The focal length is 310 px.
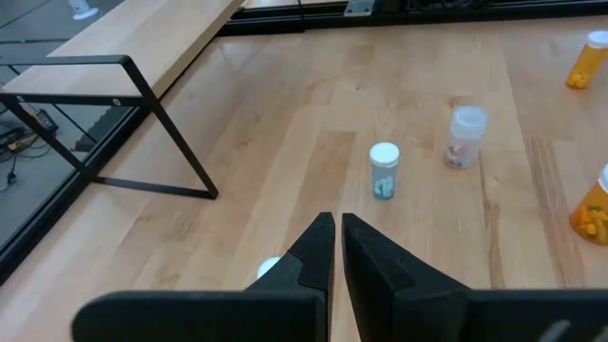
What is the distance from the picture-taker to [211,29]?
33.1cm

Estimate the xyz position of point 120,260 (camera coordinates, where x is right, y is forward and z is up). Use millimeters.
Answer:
(-201, 330, -93)

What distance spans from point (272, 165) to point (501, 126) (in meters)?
0.274

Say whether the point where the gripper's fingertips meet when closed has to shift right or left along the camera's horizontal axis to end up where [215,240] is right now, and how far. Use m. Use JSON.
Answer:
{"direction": "left", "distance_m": 0.106}

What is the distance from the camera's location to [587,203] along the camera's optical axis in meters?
0.248

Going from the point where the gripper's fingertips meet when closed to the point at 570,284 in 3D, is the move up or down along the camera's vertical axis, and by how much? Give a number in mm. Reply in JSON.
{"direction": "down", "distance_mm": 68}

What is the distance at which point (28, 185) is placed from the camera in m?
1.770

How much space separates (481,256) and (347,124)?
0.218 m

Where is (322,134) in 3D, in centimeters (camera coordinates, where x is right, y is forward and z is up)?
(2.1, 40.2, 5.2)

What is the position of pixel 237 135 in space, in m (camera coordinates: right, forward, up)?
(-0.097, 0.432, 0.055)

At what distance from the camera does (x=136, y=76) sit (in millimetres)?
242

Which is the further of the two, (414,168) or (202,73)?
(202,73)

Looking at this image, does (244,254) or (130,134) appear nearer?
(244,254)

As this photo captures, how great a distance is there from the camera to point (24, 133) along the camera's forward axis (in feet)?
7.003

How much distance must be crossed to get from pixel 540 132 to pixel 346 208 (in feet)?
0.773

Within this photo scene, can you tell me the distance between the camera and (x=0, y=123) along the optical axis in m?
2.273

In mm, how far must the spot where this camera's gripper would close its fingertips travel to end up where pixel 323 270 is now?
45

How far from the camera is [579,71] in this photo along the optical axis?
0.361 m

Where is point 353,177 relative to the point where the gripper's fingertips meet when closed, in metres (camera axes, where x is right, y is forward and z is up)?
(0.044, 0.237, 0.016)

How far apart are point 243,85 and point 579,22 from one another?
526 millimetres

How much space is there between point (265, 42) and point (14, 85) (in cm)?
39.6

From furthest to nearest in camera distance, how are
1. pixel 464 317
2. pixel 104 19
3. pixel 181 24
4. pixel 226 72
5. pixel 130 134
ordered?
pixel 226 72 > pixel 130 134 > pixel 104 19 > pixel 181 24 > pixel 464 317

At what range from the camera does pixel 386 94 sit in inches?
16.96

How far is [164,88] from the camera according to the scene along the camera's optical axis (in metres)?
0.276

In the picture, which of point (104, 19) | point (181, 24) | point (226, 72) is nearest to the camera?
point (181, 24)

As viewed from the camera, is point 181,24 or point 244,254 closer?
point 244,254

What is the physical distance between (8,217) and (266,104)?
1.959m
